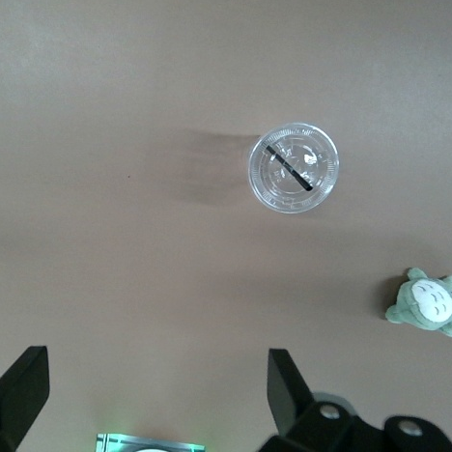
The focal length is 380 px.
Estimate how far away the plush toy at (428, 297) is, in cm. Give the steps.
True span ≈ 7.5 cm
Edges: (421, 327), (433, 278)
Span in pixels = √((433 − 421)² + (327 − 278)²) = 50 px
Distance from the camera = focal length × true span ÷ span in pixels = 380 × 7.5 ÷ 50 = 57.0 cm
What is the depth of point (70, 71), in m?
0.509
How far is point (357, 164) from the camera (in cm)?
54.5
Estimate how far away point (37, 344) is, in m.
0.621
